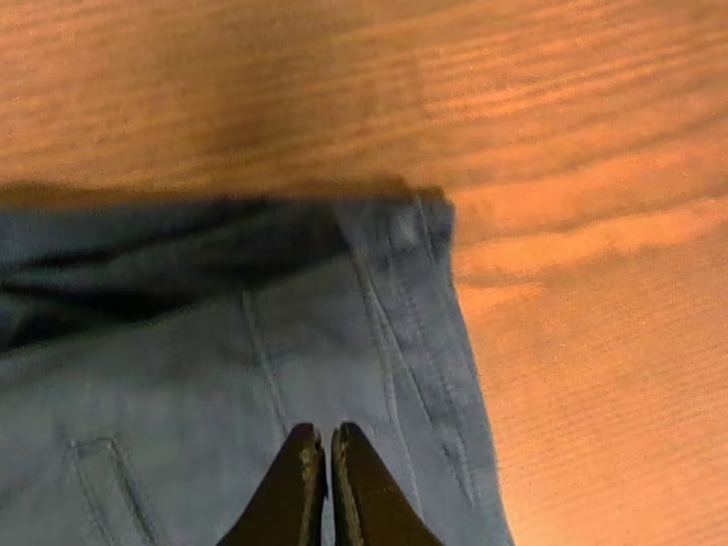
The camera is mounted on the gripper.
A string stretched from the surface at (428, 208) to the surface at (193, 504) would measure 6.0 inches.
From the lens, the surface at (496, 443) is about 8.5 inches away.
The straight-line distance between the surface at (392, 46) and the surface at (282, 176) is 2.9 inches.
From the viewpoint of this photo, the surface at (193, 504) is 7.4 inches away.
